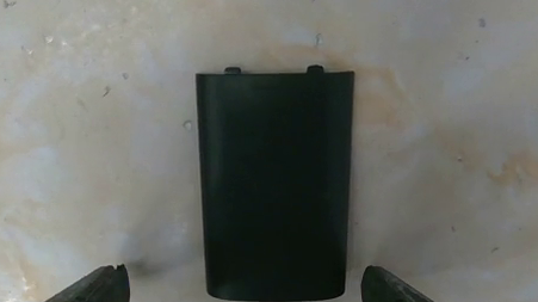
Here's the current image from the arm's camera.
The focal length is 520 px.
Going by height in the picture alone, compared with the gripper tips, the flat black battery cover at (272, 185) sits higher.
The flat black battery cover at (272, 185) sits 3.0 centimeters from the gripper's fingertips.
